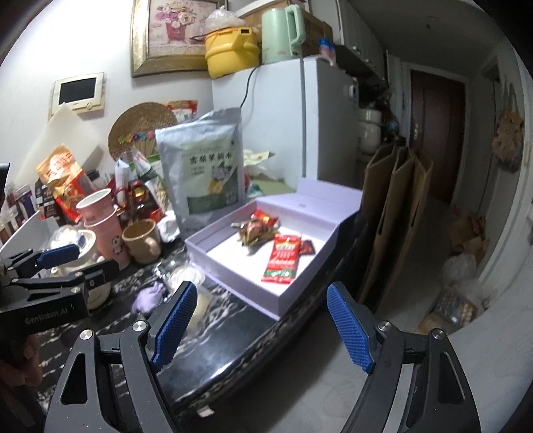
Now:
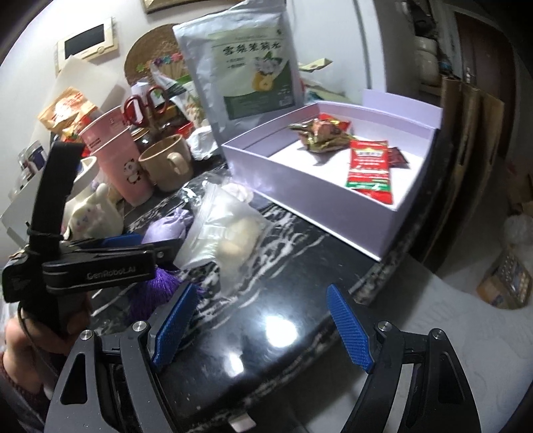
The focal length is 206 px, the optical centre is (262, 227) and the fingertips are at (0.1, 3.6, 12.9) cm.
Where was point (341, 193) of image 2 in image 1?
[253, 286]
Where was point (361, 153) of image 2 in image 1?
[280, 247]
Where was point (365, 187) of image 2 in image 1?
[276, 275]
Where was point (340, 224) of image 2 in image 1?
[256, 300]
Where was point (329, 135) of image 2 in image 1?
[258, 234]
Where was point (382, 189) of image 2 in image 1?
[287, 276]
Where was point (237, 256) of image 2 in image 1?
[196, 317]
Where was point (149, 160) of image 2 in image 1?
[131, 240]
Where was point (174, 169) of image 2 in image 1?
[149, 249]
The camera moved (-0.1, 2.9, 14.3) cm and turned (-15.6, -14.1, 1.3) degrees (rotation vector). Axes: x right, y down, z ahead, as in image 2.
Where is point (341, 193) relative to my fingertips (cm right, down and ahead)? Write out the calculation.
In image 1: (253, 286)
Lens distortion: too large to triangulate
Depth by eye: about 14.8 cm
Right of the camera: about 6.1 cm
Down from the camera: about -2.6 cm
Offset = (right, down, depth) - fingertips = (6.1, -2.6, 14.8) - (0.1, 3.6, 12.9) = (6.0, -6.2, 1.9) cm
Between the fingers? no
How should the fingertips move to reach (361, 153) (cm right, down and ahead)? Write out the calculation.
In image 1: (280, 247)
Lens distortion: too large to triangulate
Depth by eye: about 24.4 cm
Right of the camera: about 13.6 cm
Down from the camera: about -10.2 cm
Offset = (right, down, depth) - fingertips = (13.6, -10.2, 24.4) - (0.1, 3.6, 12.9) = (13.5, -13.8, 11.5) cm
Between the fingers? no
